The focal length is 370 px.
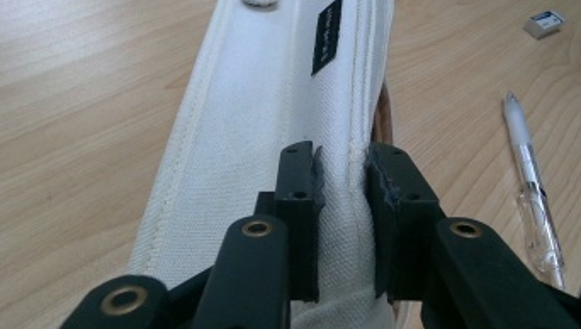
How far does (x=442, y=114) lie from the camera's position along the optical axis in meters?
0.248

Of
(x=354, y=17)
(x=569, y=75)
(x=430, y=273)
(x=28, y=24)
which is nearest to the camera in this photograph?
(x=430, y=273)

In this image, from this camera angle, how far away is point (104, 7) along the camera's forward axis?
0.847 feet

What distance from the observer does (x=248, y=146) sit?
0.654 ft

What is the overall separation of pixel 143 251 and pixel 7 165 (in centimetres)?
8.1

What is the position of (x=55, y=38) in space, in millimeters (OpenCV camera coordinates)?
(-141, -76, 236)

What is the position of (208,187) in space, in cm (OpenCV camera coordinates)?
(-4.0, 1.2, 18.6)

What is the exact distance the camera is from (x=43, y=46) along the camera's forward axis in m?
0.230

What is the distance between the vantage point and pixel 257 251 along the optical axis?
69 mm

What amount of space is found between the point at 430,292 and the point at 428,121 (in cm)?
18.4

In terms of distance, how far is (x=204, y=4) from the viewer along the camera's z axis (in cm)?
27.7

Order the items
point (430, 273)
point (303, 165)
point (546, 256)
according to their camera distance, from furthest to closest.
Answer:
point (546, 256) > point (303, 165) > point (430, 273)

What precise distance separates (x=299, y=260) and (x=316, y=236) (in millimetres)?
10

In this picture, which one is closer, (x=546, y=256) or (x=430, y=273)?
(x=430, y=273)

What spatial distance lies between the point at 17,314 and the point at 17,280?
14 millimetres

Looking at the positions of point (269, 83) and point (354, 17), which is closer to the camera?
point (354, 17)

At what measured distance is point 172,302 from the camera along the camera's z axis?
0.220 ft

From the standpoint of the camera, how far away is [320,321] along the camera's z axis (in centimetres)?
9.6

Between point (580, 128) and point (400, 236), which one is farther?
point (580, 128)

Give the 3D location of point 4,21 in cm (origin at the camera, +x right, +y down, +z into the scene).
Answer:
(-17.1, -8.6, 23.8)

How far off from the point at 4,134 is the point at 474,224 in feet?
0.713

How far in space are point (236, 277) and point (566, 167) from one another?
10.40 inches

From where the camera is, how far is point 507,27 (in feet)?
1.074
